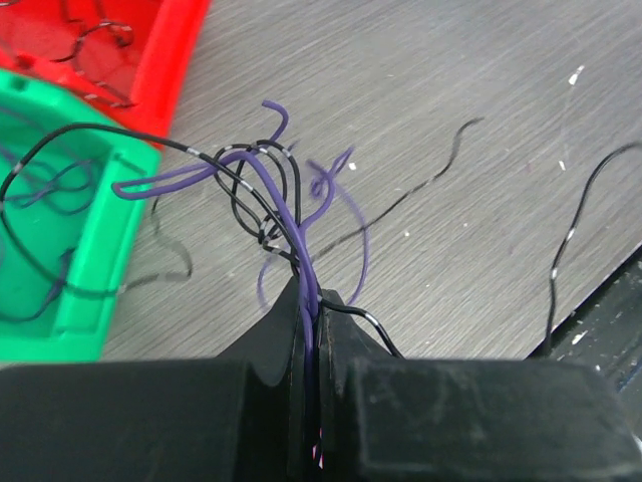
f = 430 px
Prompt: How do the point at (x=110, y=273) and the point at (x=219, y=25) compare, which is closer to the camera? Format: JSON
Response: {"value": "point at (x=110, y=273)"}

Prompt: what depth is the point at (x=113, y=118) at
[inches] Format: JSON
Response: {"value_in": 8.7}

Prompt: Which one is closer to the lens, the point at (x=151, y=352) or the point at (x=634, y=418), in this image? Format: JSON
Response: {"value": "point at (x=151, y=352)"}

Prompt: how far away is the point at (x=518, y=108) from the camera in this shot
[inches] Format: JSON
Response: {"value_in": 14.1}

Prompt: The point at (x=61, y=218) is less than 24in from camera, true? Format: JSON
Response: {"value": true}

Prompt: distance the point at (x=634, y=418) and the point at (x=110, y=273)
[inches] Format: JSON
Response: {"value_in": 15.4}

